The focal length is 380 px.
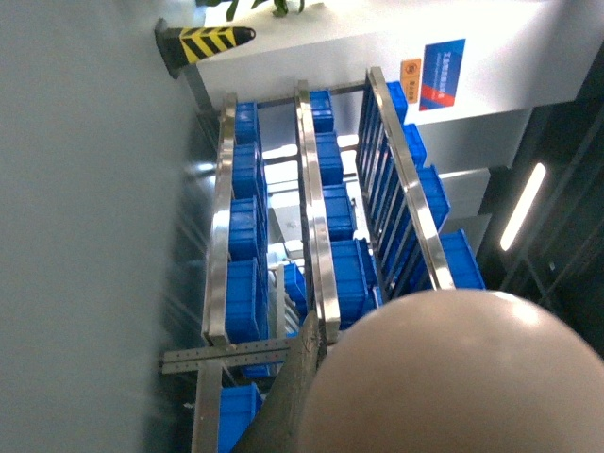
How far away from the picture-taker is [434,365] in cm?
7.8

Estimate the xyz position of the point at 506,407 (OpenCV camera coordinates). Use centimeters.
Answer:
(3.7, 3.2, 7.0)

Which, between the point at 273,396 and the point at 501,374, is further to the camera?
the point at 273,396

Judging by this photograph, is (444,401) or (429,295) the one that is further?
(429,295)

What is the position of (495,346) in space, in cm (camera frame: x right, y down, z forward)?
(3.9, 2.3, 7.8)

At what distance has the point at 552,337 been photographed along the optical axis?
0.080 meters

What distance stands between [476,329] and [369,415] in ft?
0.097

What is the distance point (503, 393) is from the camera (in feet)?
0.235

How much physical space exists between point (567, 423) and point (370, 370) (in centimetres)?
3.7

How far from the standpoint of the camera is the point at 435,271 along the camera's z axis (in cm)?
171.4

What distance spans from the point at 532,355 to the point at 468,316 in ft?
0.047

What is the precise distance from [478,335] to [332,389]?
34mm

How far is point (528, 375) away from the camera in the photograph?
0.240ft

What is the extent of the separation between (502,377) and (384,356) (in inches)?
0.92

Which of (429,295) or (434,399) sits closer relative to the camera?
(434,399)

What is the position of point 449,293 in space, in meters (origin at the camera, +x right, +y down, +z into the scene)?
(0.034, 0.014, 0.092)

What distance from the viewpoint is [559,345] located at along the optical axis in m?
0.078

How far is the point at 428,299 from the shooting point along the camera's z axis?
9.2 cm

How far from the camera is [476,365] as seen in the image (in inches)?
2.99

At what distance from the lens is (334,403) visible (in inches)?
3.18
